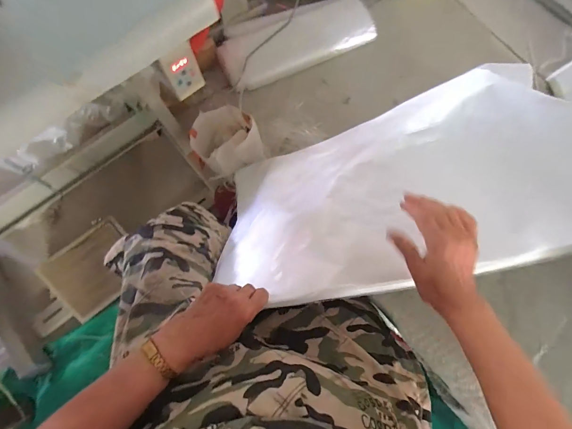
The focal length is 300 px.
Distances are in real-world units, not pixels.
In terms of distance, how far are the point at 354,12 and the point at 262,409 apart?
4.222ft

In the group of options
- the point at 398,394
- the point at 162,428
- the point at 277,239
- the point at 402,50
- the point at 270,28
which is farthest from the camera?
the point at 402,50

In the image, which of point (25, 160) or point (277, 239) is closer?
point (277, 239)

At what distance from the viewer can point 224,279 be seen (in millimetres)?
523

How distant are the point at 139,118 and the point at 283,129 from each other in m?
0.46

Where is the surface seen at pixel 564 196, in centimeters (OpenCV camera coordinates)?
(44.7, -2.9, 47.5)

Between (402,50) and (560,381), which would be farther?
(402,50)

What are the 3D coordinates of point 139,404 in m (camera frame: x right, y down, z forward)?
(-0.159, 0.206, 0.321)

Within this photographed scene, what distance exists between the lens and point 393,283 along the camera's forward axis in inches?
15.36

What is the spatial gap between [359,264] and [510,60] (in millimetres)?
1303

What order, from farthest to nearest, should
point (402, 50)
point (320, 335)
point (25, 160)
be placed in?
point (402, 50)
point (25, 160)
point (320, 335)

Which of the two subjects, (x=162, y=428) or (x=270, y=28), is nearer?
(x=162, y=428)

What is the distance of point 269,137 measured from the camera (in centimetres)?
102.0

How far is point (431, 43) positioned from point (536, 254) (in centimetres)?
117.0

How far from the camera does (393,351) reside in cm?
42.3

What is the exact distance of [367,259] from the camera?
421 millimetres

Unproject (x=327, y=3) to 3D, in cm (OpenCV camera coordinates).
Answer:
(15.1, -77.2, 108.0)

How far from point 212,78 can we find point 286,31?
31.7 centimetres

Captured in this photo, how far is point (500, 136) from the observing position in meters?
0.52

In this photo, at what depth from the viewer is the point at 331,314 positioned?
456mm

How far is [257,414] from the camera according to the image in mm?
290

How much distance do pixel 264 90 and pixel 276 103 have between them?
0.08 meters

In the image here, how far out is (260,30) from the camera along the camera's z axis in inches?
41.29
